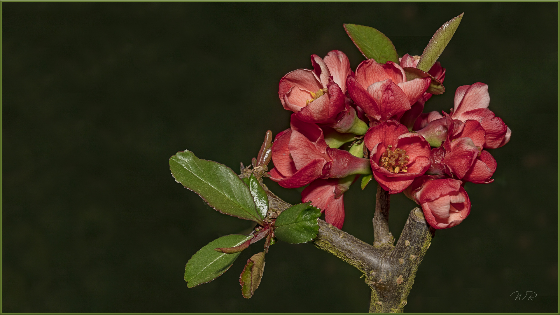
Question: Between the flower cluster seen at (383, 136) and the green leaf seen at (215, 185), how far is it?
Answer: Roughly 66 millimeters.

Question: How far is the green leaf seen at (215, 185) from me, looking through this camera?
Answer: Somewhere near 186 millimeters.

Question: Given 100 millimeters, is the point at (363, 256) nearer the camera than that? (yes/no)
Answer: No

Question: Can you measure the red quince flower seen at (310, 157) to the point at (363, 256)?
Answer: Estimated: 62 millimeters.

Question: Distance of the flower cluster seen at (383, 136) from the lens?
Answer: Roughly 173 millimeters.

